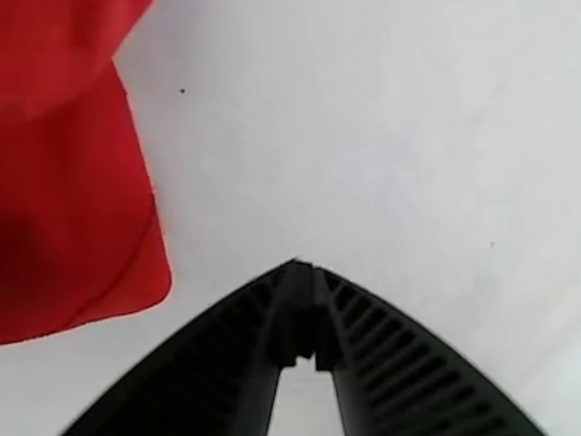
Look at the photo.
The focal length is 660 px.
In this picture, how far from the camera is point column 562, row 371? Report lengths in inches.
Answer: 7.5
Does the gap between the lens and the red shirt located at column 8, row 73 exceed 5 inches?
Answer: no
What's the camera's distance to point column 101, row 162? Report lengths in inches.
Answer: 5.5
